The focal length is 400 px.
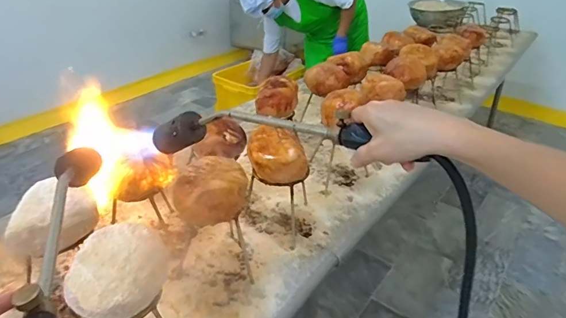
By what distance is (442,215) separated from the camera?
2.13 m

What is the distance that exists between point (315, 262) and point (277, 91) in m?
0.43

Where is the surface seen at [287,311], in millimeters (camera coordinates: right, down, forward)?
(8, 280, 762)

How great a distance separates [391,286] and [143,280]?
1.58 m

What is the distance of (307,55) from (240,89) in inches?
24.82

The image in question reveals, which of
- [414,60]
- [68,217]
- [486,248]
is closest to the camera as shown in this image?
[68,217]

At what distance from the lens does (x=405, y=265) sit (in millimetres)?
1957

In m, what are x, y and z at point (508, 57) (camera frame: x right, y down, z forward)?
(1.347, -0.604, 2.333)

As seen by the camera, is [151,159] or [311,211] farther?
[311,211]

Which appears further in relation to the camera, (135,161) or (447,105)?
(447,105)

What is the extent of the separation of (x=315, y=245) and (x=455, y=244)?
59.96 inches

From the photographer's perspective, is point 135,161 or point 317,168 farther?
point 317,168

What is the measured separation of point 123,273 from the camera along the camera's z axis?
548 millimetres

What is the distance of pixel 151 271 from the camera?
58.8 centimetres

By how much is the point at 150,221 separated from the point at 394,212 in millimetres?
1556

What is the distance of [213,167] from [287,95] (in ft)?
1.28

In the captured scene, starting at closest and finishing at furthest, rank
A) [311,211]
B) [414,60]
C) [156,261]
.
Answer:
[156,261], [311,211], [414,60]

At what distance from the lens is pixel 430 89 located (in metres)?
1.70

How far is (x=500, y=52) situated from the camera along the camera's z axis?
233.7cm

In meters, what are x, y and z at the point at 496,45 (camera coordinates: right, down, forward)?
(1.298, -0.694, 2.379)

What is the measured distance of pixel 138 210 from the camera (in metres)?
0.98

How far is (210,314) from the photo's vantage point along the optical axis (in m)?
0.75

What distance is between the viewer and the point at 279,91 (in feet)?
3.36
